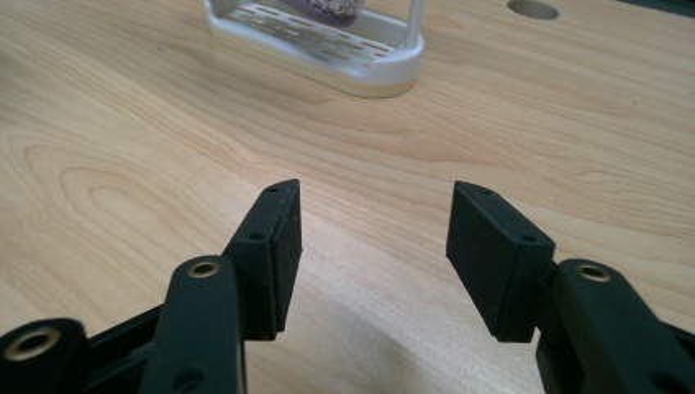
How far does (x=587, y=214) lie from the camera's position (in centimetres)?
17.4

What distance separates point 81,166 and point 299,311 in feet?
0.441

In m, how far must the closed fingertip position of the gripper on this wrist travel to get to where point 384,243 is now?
0.046

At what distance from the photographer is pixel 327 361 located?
12.2cm

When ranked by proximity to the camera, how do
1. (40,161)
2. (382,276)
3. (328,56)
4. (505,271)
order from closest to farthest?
1. (505,271)
2. (382,276)
3. (40,161)
4. (328,56)

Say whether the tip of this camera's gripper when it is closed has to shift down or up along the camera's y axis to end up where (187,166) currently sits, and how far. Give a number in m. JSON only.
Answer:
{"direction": "up", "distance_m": 0.022}

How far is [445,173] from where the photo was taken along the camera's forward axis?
18.7 cm

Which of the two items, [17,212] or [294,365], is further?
[17,212]

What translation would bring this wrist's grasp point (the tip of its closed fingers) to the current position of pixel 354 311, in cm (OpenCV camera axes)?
(-0.6, 3.7, 2.3)

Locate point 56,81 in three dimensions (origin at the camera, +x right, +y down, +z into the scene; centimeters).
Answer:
(-18.2, -7.2, 22.2)

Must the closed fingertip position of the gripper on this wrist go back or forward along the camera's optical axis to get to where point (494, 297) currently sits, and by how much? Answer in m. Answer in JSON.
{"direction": "back", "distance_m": 0.033}

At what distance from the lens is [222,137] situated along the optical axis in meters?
0.196

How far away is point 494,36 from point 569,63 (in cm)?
6.3

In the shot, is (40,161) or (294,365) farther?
(40,161)

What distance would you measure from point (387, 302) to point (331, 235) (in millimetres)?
38

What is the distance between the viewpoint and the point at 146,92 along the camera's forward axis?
21.9cm

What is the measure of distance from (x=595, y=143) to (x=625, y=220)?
0.060 m

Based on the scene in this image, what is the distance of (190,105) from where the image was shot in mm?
213

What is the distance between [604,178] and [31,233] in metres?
0.277

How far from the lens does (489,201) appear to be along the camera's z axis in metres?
0.091

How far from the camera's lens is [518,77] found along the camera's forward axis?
0.849ft

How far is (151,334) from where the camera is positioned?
0.066 metres

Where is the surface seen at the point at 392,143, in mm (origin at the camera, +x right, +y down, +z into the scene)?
(26, -30, 201)

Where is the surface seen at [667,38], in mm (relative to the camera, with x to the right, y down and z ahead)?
(293, -144, 324)

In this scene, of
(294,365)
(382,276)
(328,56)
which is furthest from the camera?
(328,56)

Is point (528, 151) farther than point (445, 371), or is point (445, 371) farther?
point (528, 151)
